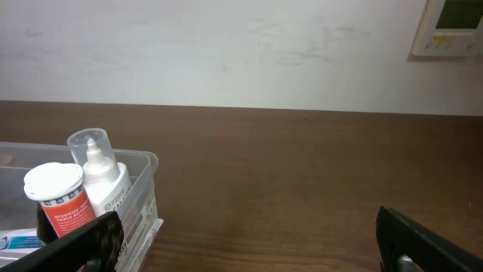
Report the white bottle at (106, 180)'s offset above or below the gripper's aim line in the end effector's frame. You'd move 5.6 cm down.
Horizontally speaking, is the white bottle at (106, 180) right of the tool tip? No.
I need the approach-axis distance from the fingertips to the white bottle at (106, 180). Still 10.8 cm.
